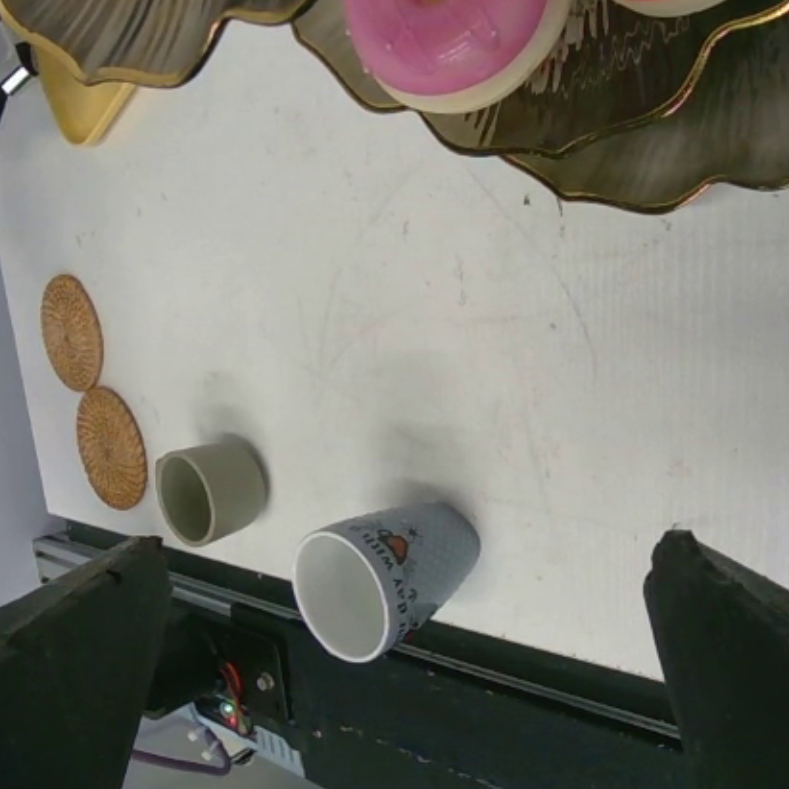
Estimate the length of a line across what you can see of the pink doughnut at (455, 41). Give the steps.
True span ≈ 5.5 cm
Edges: (356, 47), (551, 47)
Span in the image = 551 - 356 = 195 px
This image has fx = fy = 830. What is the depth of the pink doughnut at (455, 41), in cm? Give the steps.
Depth = focal length × true span / span in the image = 830 × 5.5 / 195 = 23.4 cm
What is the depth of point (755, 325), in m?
0.337
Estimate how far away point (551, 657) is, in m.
0.453
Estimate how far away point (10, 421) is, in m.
0.834
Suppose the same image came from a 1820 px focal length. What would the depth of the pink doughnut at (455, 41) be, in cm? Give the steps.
Depth = focal length × true span / span in the image = 1820 × 5.5 / 195 = 51.3 cm
